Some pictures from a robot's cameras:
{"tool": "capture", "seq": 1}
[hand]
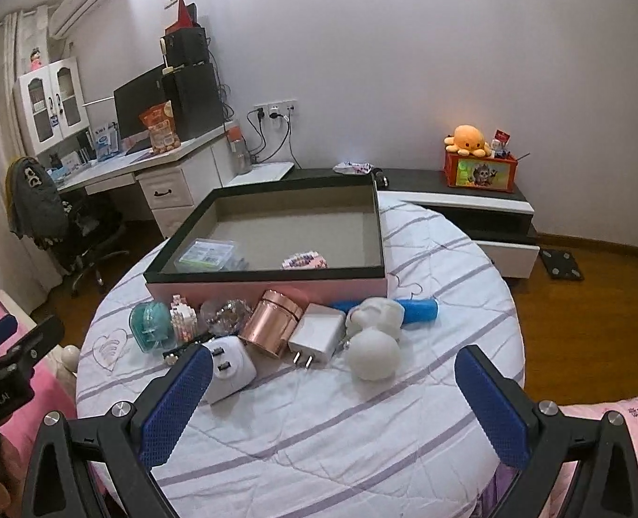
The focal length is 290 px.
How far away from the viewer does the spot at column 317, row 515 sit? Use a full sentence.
The spot at column 317, row 515 has a depth from the camera of 0.143 m.
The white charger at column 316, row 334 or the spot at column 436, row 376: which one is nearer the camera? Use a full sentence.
Of the white charger at column 316, row 334 and the spot at column 436, row 376, the camera is closer to the spot at column 436, row 376.
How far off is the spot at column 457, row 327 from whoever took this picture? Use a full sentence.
Relative to the camera, the spot at column 457, row 327 sits at a depth of 0.258 m.
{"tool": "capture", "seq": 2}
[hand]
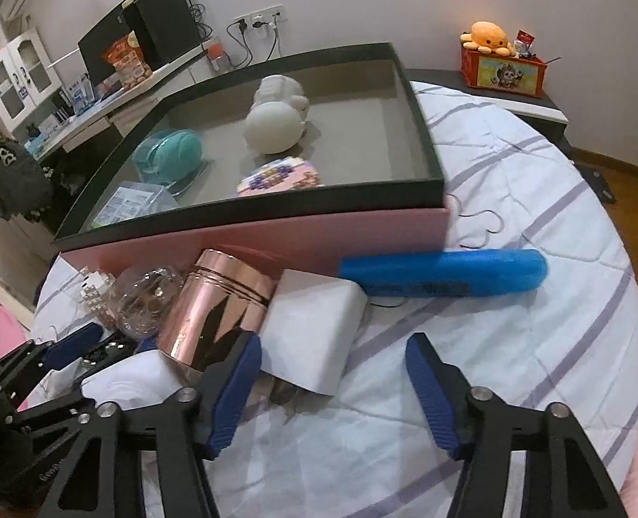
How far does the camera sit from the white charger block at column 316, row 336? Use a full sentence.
The distance from the camera to the white charger block at column 316, row 336 is 0.117 m.
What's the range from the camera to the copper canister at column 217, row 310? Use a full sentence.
Relative to the camera, the copper canister at column 217, row 310 sits at a depth of 0.117 m.
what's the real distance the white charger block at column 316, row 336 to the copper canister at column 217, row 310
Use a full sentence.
As the crow flies, the white charger block at column 316, row 336 to the copper canister at column 217, row 310 is 0.043 m.
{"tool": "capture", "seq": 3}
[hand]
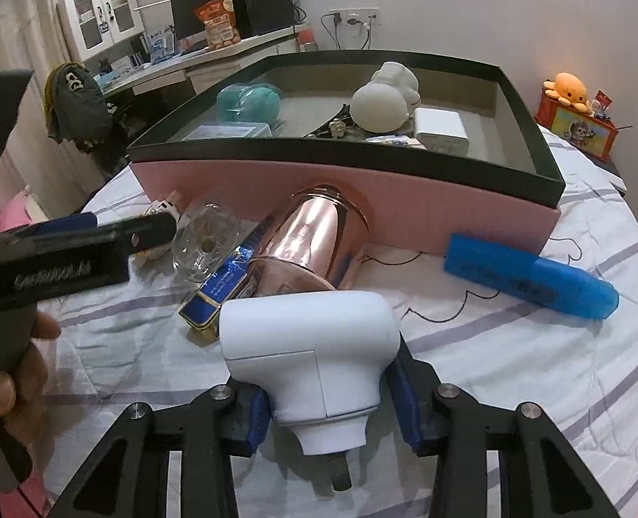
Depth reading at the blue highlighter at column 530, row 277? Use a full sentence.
The distance between the lens and the blue highlighter at column 530, row 277 is 0.109 m.
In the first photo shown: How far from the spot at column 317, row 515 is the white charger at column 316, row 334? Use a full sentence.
The distance of the white charger at column 316, row 334 from the spot at column 317, row 515 is about 0.160 m.
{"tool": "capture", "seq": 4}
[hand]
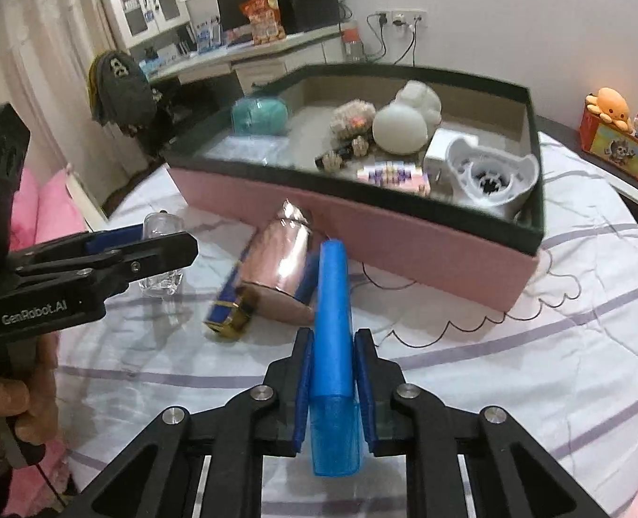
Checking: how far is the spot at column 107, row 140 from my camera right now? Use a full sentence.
The distance between the lens and the spot at column 107, row 140 is 1.774 m.
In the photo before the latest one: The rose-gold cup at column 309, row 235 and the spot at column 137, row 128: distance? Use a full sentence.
The segment joining the rose-gold cup at column 309, row 235 and the spot at column 137, row 128 has a length of 1.913 m.
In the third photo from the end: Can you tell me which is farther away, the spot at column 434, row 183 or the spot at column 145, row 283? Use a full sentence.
Of the spot at column 434, row 183 and the spot at column 145, row 283, the one farther from the camera is the spot at column 145, row 283.
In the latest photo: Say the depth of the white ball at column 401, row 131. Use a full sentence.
The range from the camera to the white ball at column 401, row 131 is 0.212 m.
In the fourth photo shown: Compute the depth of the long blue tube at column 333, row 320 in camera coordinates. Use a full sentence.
Seen from the camera, the long blue tube at column 333, row 320 lies at a depth of 0.110 m.
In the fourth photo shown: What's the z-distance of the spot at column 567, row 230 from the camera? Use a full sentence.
Seen from the camera, the spot at column 567, row 230 lies at a depth of 0.152 m.
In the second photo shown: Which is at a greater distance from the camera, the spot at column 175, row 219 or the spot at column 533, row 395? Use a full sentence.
Between the spot at column 175, row 219 and the spot at column 533, row 395, the object deeper in the scene is the spot at column 175, row 219.
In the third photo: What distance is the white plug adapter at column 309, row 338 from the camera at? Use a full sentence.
The camera sees the white plug adapter at column 309, row 338 at a depth of 0.080 m.
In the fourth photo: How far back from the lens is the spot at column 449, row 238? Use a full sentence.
The depth of the spot at column 449, row 238 is 0.124 m.
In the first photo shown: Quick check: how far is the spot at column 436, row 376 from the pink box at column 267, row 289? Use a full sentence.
In the real scene, the spot at column 436, row 376 and the pink box at column 267, row 289 are separated by 0.183 m, point to point.
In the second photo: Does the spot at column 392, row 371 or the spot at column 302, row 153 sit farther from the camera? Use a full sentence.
Seen from the camera, of the spot at column 392, row 371 and the spot at column 302, row 153 the further one is the spot at column 302, row 153.
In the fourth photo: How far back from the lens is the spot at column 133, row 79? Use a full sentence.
From the lens, the spot at column 133, row 79 is about 1.158 m away.
